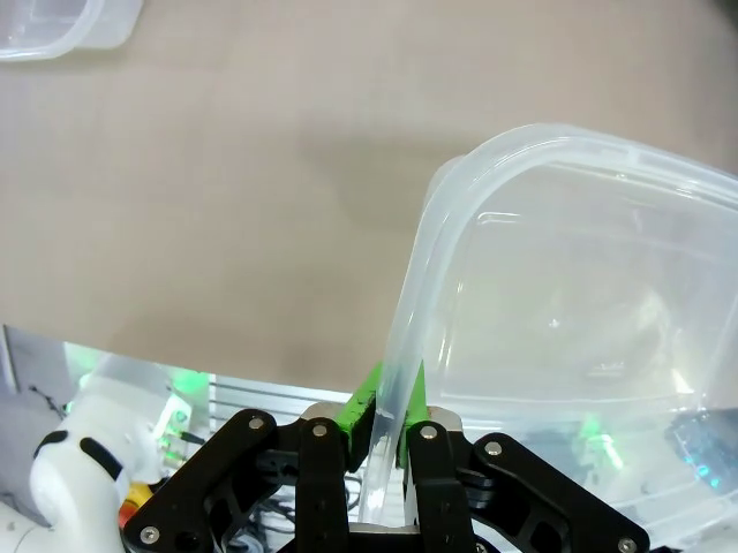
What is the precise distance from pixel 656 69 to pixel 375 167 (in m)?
0.308

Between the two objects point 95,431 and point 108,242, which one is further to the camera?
point 95,431

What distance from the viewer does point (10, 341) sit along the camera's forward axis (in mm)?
1246

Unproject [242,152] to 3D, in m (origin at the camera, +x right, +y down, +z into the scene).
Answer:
(-0.102, -0.106, 0.318)

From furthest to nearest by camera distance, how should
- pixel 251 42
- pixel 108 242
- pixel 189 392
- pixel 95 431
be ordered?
pixel 189 392
pixel 95 431
pixel 108 242
pixel 251 42

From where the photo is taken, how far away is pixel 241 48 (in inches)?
11.40

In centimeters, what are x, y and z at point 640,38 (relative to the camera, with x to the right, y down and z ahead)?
(26.7, -24.0, 29.7)

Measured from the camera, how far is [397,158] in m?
0.328

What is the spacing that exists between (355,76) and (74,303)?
34.4 cm

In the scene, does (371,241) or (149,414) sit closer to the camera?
(371,241)

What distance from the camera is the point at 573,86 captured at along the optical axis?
0.314 m

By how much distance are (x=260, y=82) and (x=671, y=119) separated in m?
0.398

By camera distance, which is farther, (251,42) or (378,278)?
(378,278)

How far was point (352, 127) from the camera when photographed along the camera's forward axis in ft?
1.042

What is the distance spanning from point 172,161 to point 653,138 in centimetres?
45.0

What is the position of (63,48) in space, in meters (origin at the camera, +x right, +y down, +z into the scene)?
(-0.283, -0.217, 0.268)

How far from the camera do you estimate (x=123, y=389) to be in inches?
18.27

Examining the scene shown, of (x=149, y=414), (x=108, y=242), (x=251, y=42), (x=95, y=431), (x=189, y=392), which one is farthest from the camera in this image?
(x=189, y=392)

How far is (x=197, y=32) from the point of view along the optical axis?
0.922 ft

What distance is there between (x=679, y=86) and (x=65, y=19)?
2.010 ft

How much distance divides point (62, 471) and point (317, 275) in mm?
335

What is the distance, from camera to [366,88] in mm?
308

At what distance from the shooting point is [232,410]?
1.838 ft
